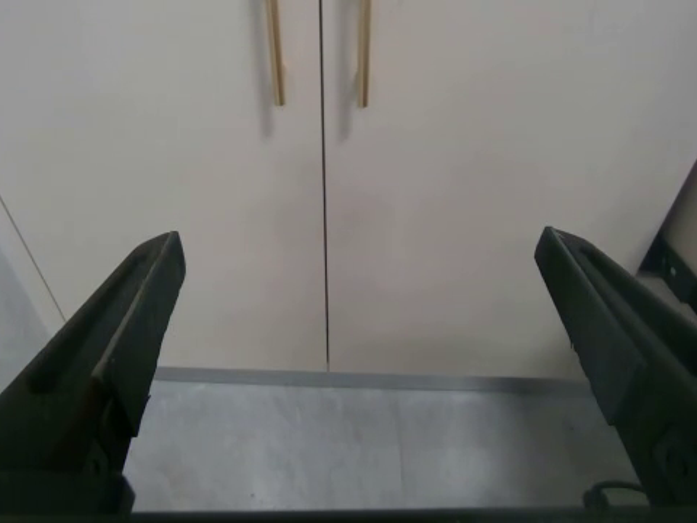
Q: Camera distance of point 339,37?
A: approx. 0.456 meters
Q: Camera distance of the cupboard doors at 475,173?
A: approx. 0.554 meters
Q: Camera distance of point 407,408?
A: approx. 0.844 meters
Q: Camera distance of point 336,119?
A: approx. 0.510 meters
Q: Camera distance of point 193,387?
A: approx. 0.857 meters
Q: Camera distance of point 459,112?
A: approx. 0.506 meters
